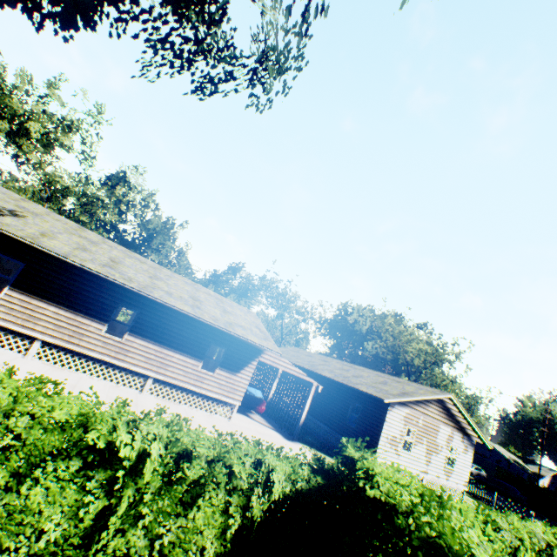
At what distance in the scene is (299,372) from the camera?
17891mm

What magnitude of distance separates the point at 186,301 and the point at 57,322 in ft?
18.4

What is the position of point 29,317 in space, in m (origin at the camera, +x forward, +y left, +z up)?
(11.98, 10.72, -1.67)

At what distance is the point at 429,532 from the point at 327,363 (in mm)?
24547

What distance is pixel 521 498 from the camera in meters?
30.5

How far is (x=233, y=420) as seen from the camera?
16.1 meters

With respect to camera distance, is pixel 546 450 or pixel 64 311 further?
pixel 546 450

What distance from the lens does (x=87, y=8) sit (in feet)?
16.1

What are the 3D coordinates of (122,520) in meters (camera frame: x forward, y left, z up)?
(4.38, 2.46, -3.80)

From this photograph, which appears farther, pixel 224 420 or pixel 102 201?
pixel 102 201

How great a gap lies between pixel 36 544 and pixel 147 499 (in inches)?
53.2

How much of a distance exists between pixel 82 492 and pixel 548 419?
316 ft

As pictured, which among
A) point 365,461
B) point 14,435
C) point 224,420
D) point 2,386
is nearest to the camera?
point 14,435

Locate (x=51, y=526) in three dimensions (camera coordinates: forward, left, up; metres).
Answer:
(3.88, 3.16, -3.47)

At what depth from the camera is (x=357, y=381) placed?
2078 cm

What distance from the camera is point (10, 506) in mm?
3621

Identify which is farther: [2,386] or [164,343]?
[164,343]

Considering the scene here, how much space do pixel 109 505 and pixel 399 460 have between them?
1825 centimetres

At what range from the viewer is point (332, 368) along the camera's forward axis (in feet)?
82.7

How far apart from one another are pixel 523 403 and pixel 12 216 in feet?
363

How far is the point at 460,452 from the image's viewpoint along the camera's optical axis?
817 inches

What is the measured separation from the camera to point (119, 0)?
195 inches

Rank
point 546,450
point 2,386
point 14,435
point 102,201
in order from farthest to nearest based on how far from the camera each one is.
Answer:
point 546,450
point 102,201
point 2,386
point 14,435
